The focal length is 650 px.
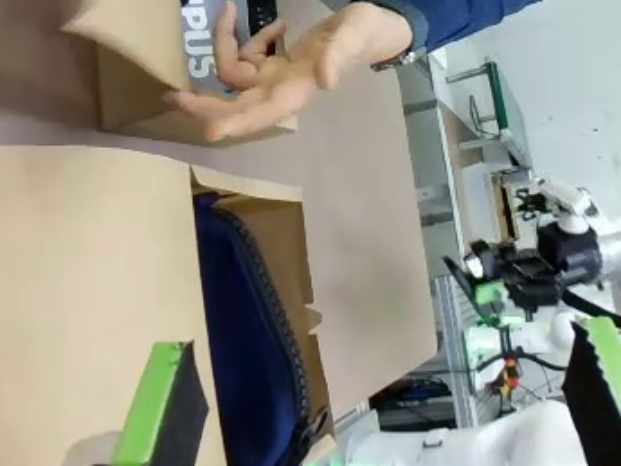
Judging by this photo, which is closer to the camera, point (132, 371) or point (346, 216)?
point (132, 371)

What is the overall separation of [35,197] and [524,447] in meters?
0.871

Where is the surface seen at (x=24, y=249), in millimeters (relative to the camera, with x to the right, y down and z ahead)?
(-147, 10, 315)

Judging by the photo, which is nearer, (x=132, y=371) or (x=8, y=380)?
(x=8, y=380)

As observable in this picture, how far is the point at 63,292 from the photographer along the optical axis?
331 mm

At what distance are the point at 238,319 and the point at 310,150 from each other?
40.7 centimetres

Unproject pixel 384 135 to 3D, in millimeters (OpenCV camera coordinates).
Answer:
(130, -171, 1139)

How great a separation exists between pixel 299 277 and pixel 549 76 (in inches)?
126.83

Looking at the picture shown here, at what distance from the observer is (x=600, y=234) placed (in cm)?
80.6

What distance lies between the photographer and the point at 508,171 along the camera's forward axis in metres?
2.807

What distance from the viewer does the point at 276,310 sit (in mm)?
476

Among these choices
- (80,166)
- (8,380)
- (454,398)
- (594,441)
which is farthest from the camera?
(454,398)

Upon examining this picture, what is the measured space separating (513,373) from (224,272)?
96.52 inches

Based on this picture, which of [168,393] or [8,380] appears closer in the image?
[168,393]

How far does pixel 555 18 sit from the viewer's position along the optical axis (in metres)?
3.389

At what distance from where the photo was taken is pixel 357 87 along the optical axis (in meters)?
1.046

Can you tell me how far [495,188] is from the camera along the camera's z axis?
2590mm

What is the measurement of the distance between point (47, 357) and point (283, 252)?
326mm

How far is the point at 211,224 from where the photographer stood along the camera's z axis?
1.594 feet

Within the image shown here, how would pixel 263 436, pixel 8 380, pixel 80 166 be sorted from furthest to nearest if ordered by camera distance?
1. pixel 263 436
2. pixel 80 166
3. pixel 8 380

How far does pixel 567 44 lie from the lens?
131.93 inches

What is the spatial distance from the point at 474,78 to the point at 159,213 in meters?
2.180

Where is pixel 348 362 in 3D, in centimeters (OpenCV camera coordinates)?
(4.8, 17.1, 84.7)
